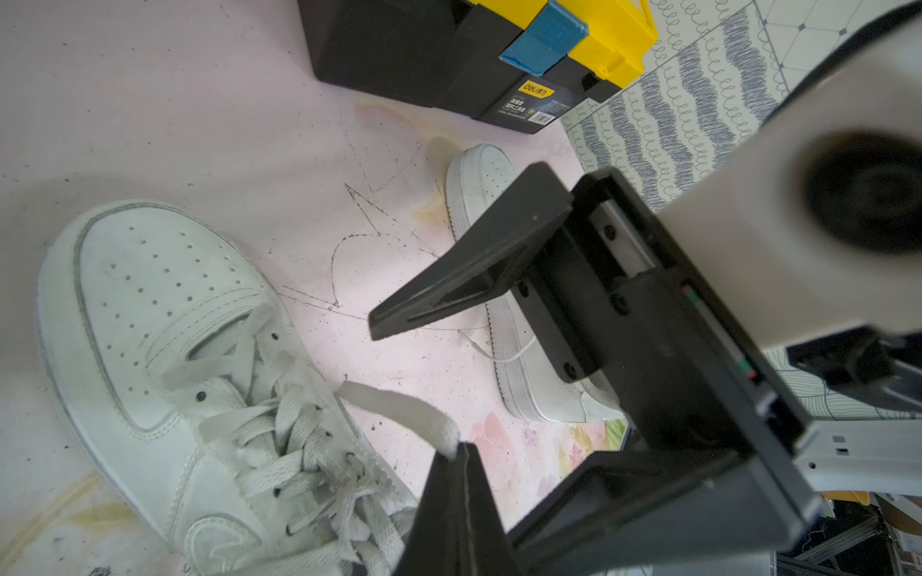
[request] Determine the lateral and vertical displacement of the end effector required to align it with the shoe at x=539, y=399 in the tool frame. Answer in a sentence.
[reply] The alignment correction needed for the shoe at x=539, y=399 in the gripper's frame is 7.9 cm to the right and 14.1 cm down.
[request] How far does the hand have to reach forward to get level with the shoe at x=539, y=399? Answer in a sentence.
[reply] The remaining forward travel before the fingers are even with the shoe at x=539, y=399 is 16.1 cm.
